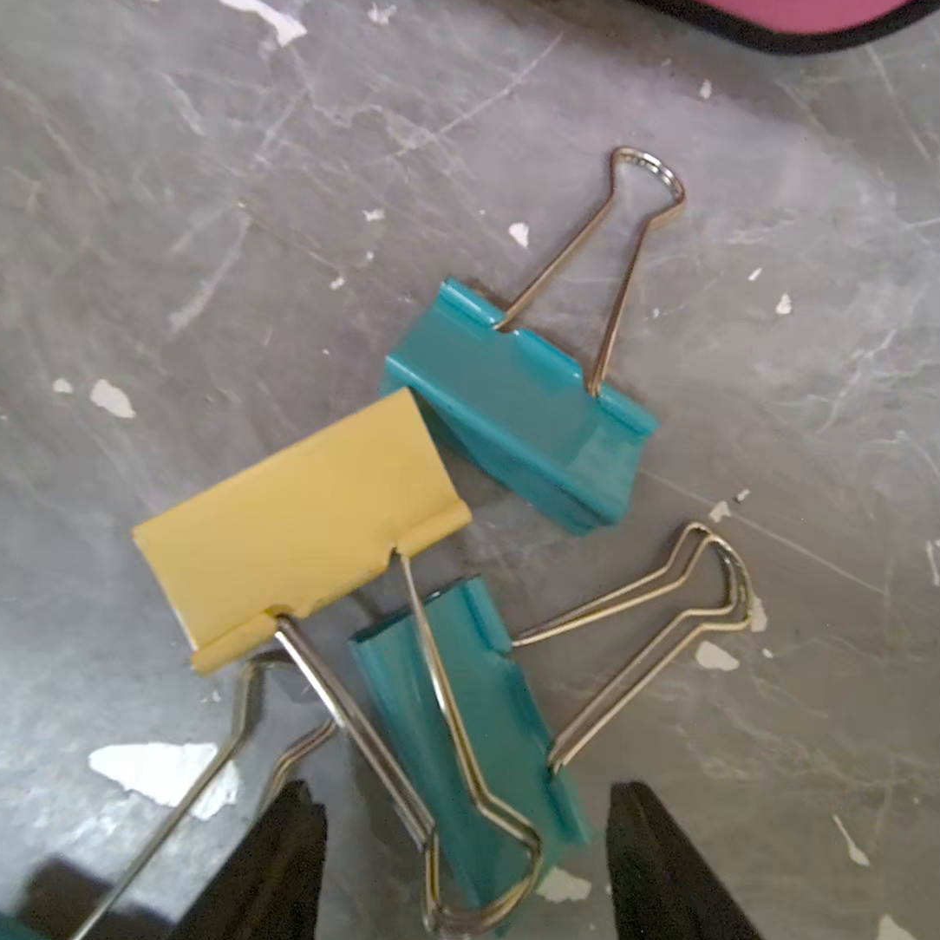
- distance gripper fingertips→the yellow clip at (286,536)? Answer in a sentence.
- Measured from the fingertips, the yellow clip at (286,536) is 0.051 metres away.
- Distance between end-effector fingertips and the teal clip at (535,417)? Answer in a sentence.
- The Euclidean distance from the gripper fingertips to the teal clip at (535,417) is 0.065 metres.
